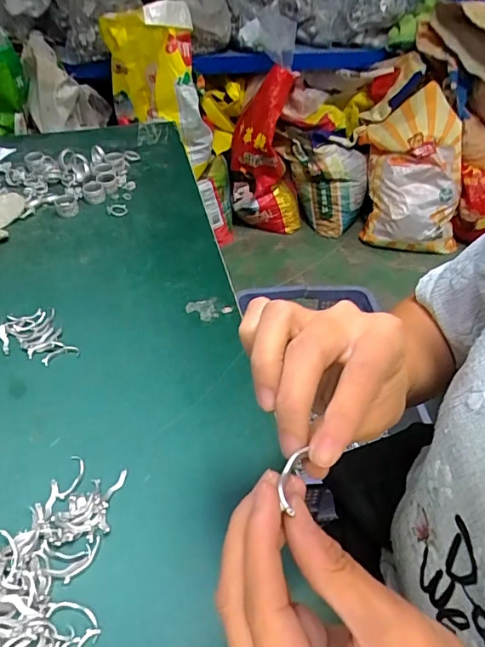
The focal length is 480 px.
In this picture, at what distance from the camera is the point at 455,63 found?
1658 mm

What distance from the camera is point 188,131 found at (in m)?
1.583

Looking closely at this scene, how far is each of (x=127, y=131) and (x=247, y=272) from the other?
0.971 metres

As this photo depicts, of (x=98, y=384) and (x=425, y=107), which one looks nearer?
(x=98, y=384)

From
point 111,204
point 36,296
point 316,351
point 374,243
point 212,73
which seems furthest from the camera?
point 374,243

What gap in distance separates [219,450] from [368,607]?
222mm

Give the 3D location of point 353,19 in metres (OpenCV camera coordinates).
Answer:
(0.396, -1.086, 1.717)

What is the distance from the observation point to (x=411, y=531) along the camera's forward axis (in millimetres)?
309

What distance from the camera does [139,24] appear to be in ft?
4.452

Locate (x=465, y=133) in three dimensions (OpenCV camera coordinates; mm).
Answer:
(775, -658, 1678)

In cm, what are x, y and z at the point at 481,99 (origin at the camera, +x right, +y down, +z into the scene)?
(81.6, -76.5, 165.2)

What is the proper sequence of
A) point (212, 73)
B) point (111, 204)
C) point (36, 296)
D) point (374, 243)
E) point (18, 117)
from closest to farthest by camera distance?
point (36, 296) → point (111, 204) → point (18, 117) → point (212, 73) → point (374, 243)

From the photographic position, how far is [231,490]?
0.354m

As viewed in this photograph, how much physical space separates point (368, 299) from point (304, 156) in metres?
0.796

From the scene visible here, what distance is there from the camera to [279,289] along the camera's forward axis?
122.9cm

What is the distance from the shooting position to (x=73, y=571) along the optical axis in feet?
1.016

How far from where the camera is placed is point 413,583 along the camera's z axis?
31.6 cm

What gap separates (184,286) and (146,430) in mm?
181

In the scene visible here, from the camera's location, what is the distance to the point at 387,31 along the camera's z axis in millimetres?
1751

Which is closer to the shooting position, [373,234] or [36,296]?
[36,296]

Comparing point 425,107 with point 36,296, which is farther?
point 425,107

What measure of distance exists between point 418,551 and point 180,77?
59.37 inches

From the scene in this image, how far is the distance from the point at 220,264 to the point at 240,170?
1323mm
